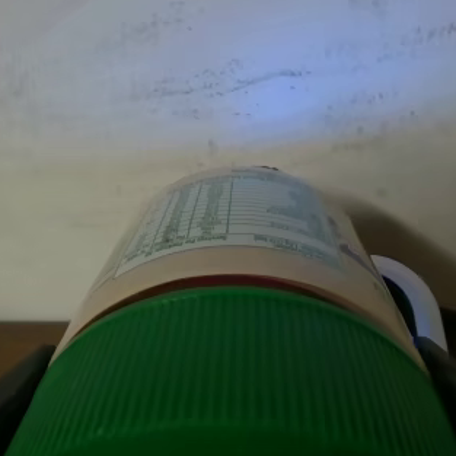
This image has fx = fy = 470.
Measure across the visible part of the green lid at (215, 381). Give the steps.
Actual size: about 5.7 cm
Endpoints: (42, 381), (429, 381)
Size in the image = 429 - 42 = 387 px
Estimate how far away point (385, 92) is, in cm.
15.5
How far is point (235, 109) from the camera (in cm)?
17.3
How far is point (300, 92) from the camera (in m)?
0.16
